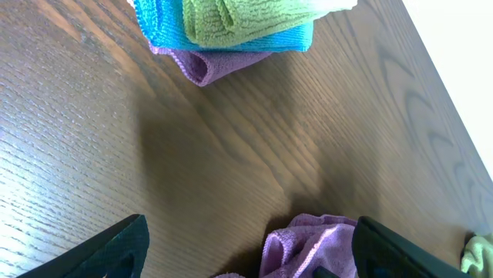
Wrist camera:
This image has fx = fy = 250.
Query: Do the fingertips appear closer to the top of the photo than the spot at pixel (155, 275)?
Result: yes
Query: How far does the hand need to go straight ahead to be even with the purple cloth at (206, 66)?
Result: around 13.0 cm
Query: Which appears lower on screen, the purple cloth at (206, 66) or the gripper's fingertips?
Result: the gripper's fingertips
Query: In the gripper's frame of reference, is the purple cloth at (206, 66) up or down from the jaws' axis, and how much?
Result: up: 3.8 cm
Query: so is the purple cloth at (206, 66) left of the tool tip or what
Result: yes
